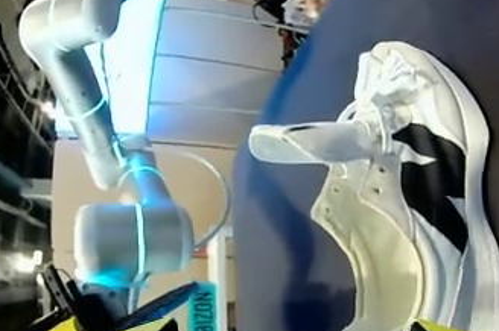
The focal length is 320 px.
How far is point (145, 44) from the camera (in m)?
1.67
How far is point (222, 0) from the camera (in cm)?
260.8
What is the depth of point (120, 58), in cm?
164.8
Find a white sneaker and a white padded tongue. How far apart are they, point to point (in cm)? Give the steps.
White sneaker: pixel (405, 151), depth ≈ 21.6 cm
White padded tongue: pixel (314, 141), depth ≈ 18.5 cm
Difference in the image plane ≈ 6.7 cm
Depth difference = 21.6 - 18.5 = 3.1 cm
Distance = sqrt(difference in the image plane^2 + depth difference^2) = sqrt(6.7^2 + 3.1^2) = 7.4 cm
